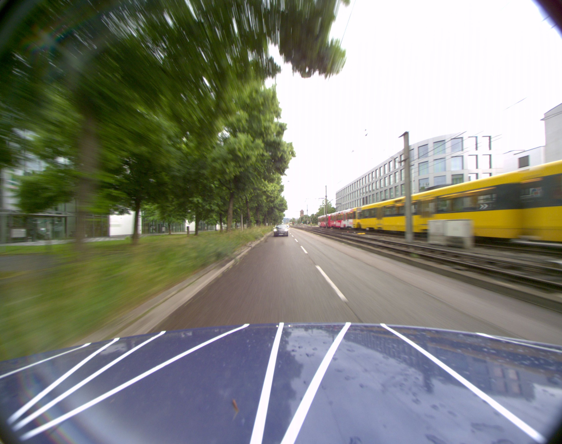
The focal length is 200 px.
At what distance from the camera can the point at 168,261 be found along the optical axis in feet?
16.1

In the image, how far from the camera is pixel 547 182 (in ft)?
25.3

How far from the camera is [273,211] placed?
147ft

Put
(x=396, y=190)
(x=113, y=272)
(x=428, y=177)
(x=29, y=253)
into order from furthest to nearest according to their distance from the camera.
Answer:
(x=396, y=190)
(x=428, y=177)
(x=29, y=253)
(x=113, y=272)

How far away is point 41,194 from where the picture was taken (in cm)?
1145

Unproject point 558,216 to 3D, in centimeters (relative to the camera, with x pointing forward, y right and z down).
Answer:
(768, 1075, -32)

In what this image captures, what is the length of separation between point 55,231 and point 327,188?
48504 millimetres

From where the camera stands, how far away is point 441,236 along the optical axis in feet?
35.0

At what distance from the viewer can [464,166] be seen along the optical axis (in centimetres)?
3774

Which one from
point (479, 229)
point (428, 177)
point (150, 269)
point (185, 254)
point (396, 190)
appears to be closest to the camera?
point (150, 269)

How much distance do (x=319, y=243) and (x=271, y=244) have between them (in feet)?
12.1

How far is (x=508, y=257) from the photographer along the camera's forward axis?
796 cm

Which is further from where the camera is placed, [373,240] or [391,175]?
[391,175]

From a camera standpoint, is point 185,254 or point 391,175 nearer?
point 185,254

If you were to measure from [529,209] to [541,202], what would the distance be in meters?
0.41

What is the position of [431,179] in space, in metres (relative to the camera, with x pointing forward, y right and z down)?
(40.31, 30.46, -9.20)

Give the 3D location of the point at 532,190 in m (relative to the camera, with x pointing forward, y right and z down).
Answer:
(7.93, 10.05, -1.34)

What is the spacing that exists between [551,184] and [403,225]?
918 cm

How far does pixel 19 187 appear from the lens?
37.1ft

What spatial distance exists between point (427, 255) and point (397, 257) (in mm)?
1437

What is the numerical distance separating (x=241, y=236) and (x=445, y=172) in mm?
44887

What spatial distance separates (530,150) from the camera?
126ft

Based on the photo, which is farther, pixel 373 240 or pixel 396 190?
pixel 396 190
